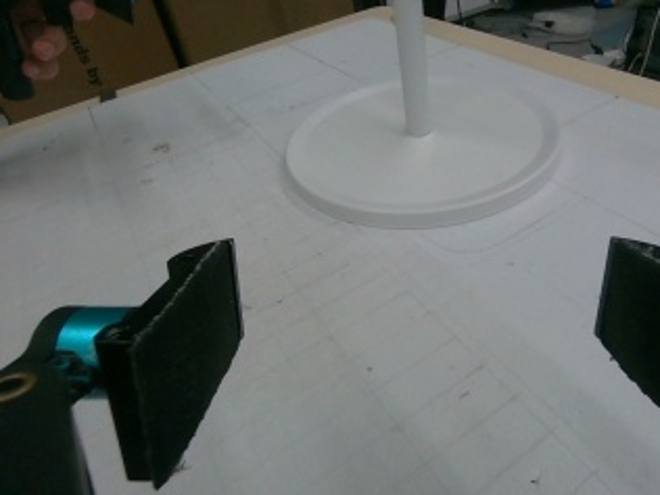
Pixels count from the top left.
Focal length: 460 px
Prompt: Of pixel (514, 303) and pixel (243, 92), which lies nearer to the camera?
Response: Pixel (514, 303)

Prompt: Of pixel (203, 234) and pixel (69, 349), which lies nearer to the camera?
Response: Pixel (69, 349)

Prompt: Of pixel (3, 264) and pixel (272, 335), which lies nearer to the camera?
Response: Pixel (272, 335)

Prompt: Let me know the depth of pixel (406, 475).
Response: 168 millimeters

